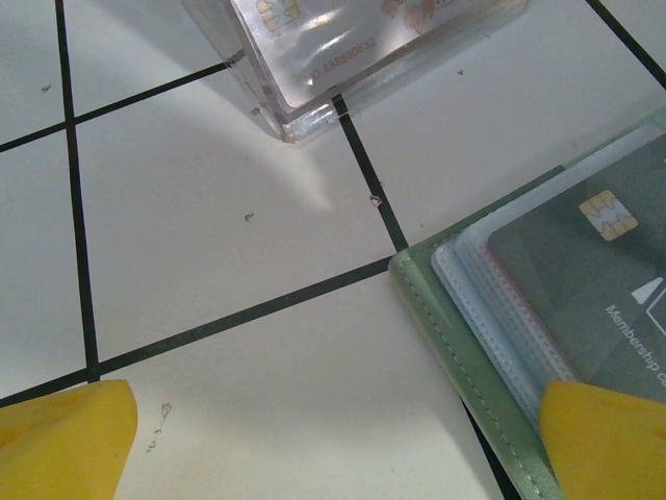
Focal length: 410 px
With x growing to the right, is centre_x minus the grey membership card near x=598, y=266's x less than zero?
Yes

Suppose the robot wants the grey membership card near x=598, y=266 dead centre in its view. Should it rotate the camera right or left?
Right

